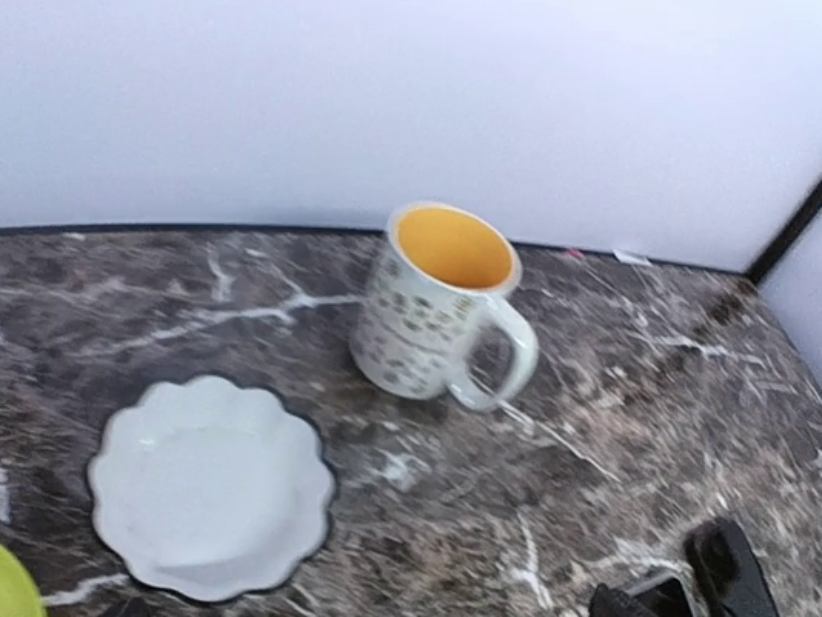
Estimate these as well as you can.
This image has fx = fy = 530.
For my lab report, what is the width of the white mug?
0.111 metres

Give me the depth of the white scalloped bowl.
0.307 metres

